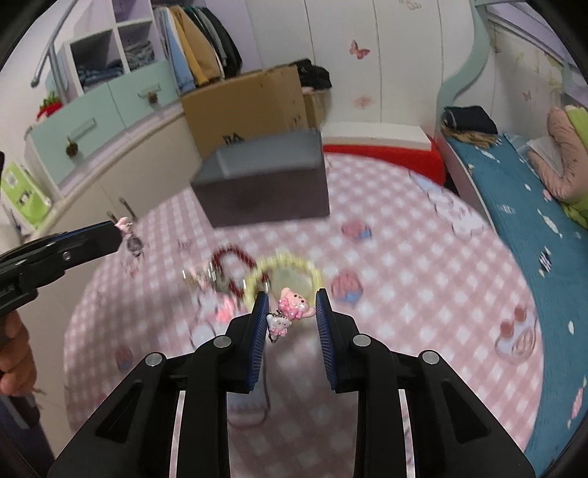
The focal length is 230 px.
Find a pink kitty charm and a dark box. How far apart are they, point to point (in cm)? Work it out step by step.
Pink kitty charm: pixel (294, 307), depth ≈ 12.7 cm
Dark box: pixel (272, 178), depth ≈ 21.2 cm
Gap across the image ≈ 10.2 cm
Depth gap = 21.2 - 12.7 = 8.5 cm
Straight-line distance = √(gap across the image² + depth gap²) = √(10.2² + 8.5²) = 13.3 cm
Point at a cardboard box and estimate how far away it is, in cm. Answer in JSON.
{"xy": [260, 103], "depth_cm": 71.4}
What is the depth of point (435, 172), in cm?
104.5
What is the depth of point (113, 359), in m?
0.166
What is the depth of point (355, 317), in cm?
16.7
